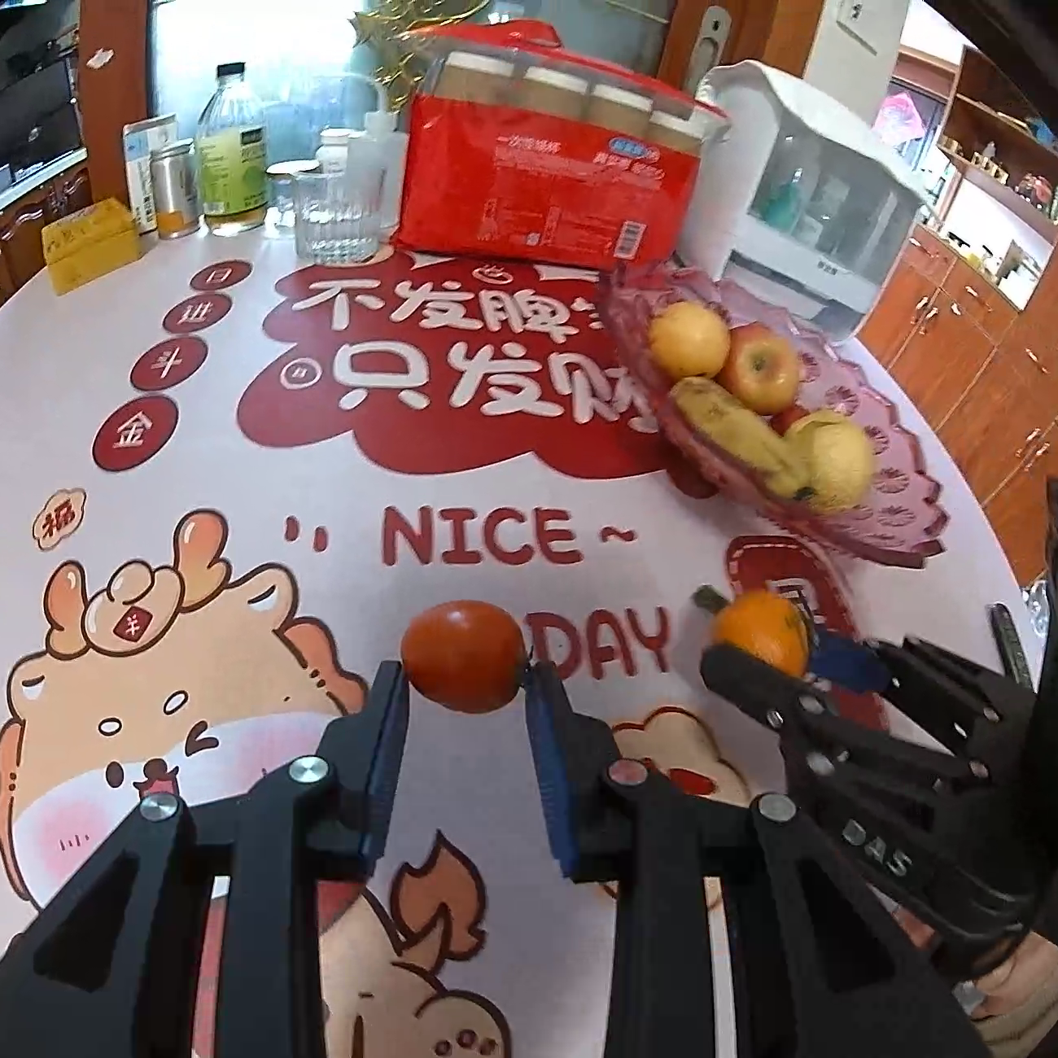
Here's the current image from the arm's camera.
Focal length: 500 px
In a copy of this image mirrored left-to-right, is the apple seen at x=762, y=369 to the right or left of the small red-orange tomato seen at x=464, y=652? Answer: left
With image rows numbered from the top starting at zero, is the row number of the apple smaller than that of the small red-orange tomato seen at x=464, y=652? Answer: yes
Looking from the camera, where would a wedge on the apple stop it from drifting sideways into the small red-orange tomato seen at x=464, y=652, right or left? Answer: left
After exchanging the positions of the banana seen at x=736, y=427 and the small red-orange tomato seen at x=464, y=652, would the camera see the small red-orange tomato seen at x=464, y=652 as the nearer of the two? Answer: no
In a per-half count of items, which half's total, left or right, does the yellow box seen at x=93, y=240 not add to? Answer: right
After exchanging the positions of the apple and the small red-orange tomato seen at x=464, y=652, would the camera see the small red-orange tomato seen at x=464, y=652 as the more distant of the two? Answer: yes
